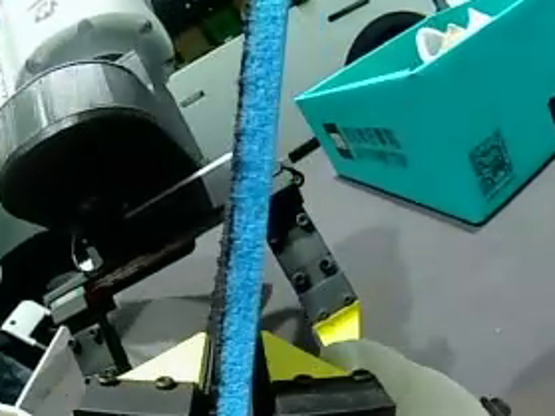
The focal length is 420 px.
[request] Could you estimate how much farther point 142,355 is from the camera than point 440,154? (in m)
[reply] 0.155 m.
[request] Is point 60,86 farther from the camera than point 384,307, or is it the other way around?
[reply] Point 384,307.
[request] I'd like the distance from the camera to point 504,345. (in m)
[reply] 0.210 m.
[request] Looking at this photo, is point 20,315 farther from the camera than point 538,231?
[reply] Yes.
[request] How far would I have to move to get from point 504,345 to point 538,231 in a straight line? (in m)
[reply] 0.106 m.
